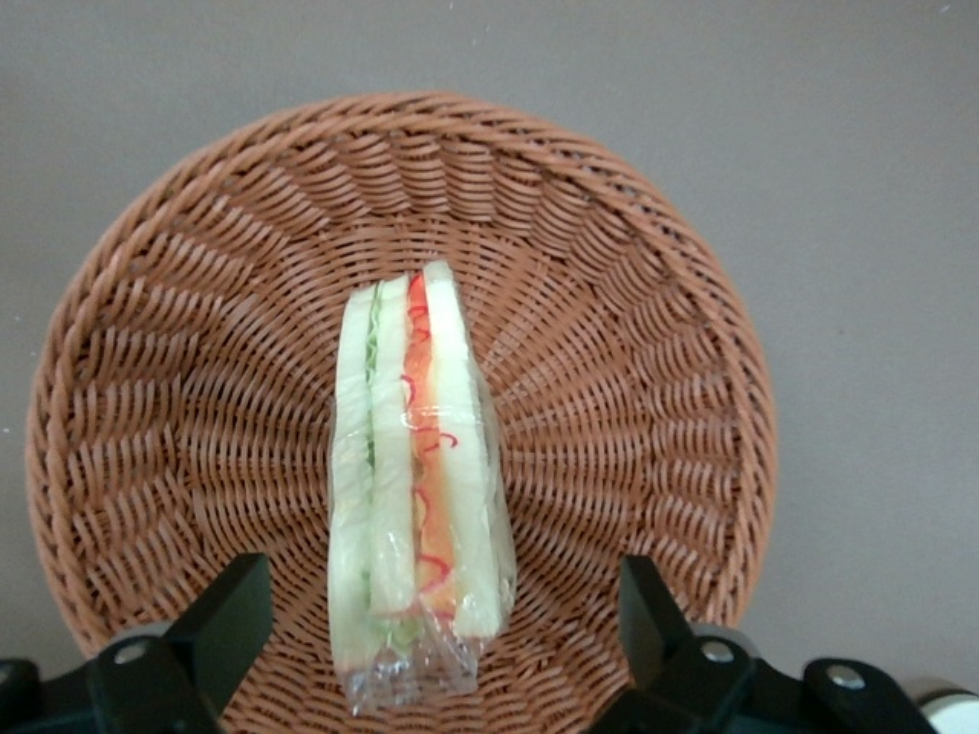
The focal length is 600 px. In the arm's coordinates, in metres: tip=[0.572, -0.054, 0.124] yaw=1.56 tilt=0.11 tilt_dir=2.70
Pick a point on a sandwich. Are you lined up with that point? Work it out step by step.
Sandwich: pixel (416, 490)
Spot straight below the gripper: (449, 556)
Offset right in the picture ≈ -0.010 m
Offset up in the picture ≈ 0.017 m
Picture right, in the arm's axes = (cos(yaw), sin(yaw)) = (cos(1.56), sin(1.56)) = (0.011, 1.000)
Picture up, in the arm's axes = (-sin(yaw), cos(yaw)) = (-1.000, 0.011)
Move = offset right · picture right + offset up · picture up = -0.010 · (0.011, 1.000) + 0.017 · (-1.000, 0.011) = (-0.017, -0.010) m
Target = tip + move = (0.572, -0.054) + (-0.017, -0.010) = (0.555, -0.064) m
Length of the move = √((-0.017)² + (-0.010)²) = 0.01972 m
Lined up (within 0.02 m)? 0.01972 < 0.02, so yes
